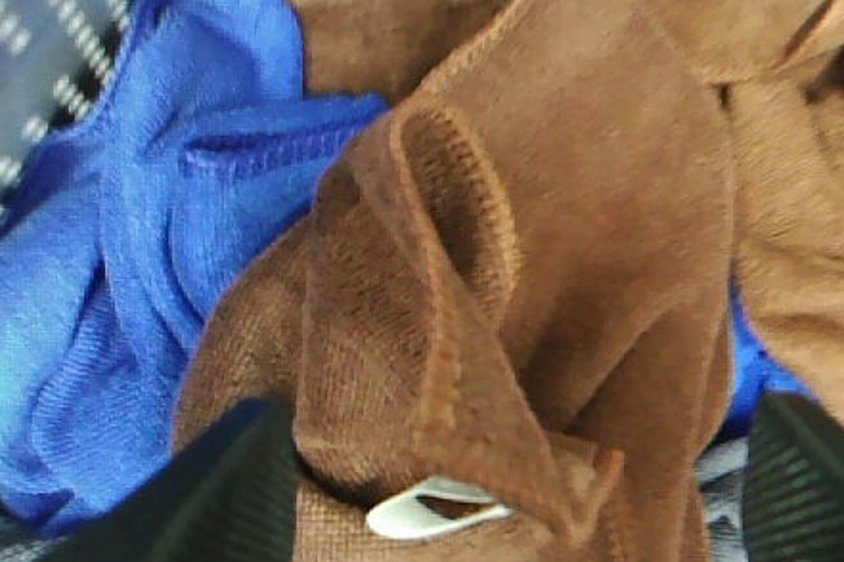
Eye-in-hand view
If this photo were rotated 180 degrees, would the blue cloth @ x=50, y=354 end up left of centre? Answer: no
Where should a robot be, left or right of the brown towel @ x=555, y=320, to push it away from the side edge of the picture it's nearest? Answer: right
